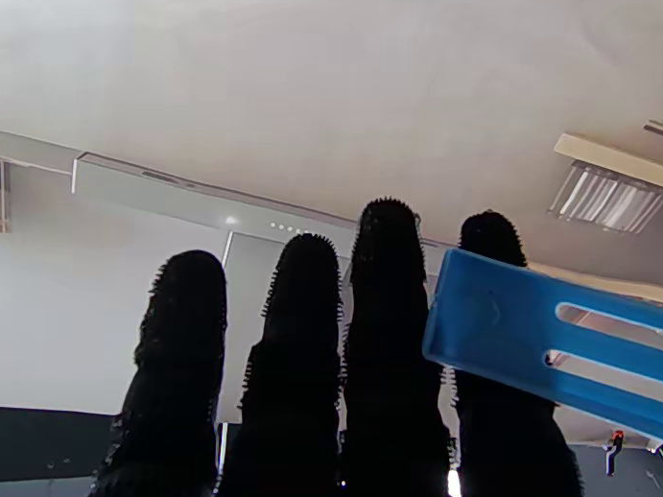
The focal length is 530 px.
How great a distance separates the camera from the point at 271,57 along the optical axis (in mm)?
563

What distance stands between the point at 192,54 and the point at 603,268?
0.675m

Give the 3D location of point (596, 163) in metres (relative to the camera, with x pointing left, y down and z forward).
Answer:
(-0.354, -0.113, 0.660)

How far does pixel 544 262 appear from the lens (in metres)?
0.786

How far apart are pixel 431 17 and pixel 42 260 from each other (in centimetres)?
56.2

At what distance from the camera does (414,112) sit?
60.9 cm

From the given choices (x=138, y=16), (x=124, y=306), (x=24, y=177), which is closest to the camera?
(x=138, y=16)

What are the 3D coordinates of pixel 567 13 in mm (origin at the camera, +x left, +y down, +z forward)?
(-261, -260, 542)

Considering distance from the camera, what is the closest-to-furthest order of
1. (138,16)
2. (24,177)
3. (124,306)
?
1. (138,16)
2. (24,177)
3. (124,306)

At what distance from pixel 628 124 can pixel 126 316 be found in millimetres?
736

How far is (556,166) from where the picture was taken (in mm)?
667

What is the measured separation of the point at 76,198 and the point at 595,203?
68.1cm

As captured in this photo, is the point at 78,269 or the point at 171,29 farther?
the point at 78,269

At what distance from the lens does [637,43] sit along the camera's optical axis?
1.855ft

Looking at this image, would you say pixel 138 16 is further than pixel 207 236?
No

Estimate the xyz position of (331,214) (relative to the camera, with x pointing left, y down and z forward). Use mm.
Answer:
(-2, -46, 695)

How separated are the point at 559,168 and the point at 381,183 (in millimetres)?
243

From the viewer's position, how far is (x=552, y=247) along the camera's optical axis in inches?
30.10

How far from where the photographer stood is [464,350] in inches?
3.66

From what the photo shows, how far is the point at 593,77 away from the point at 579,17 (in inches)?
3.08

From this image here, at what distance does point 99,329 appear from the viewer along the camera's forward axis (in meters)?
0.805

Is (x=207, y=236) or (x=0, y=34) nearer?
(x=0, y=34)

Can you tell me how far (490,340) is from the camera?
92 millimetres
